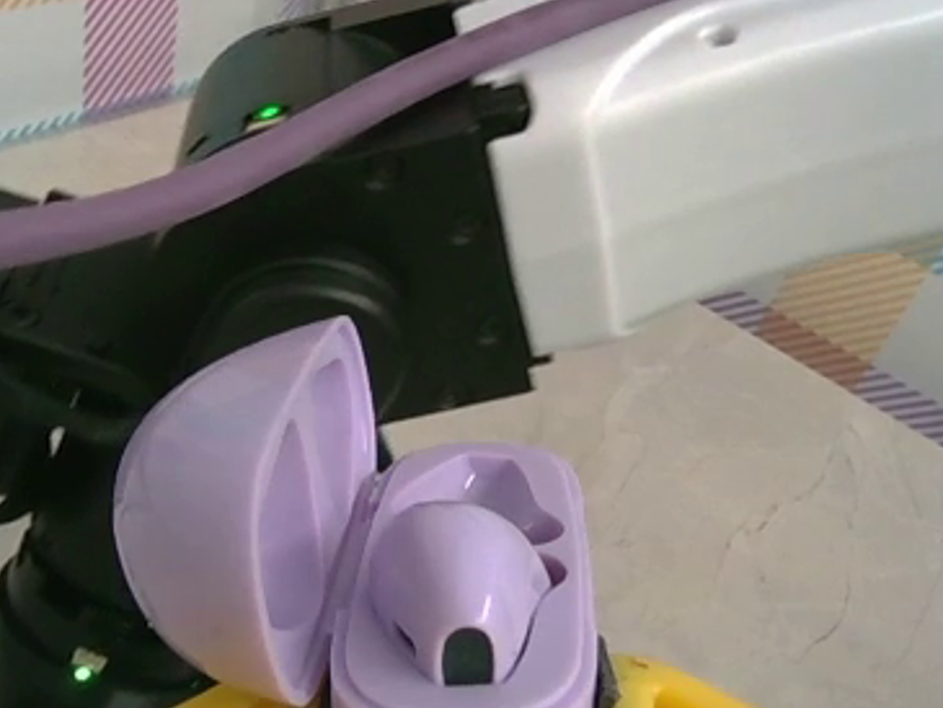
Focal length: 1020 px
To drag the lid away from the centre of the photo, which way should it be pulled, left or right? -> left
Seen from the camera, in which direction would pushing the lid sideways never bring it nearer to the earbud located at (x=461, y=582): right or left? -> left
